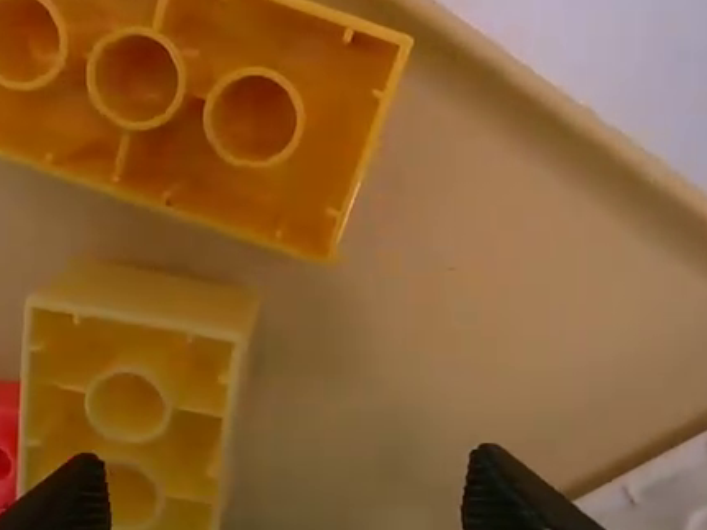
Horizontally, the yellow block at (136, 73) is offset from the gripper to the left.
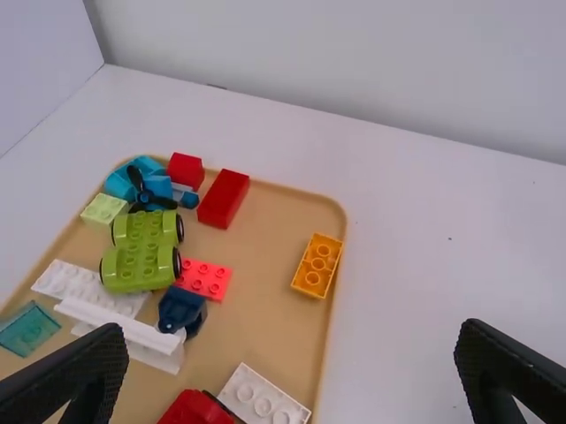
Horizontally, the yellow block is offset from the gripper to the right.
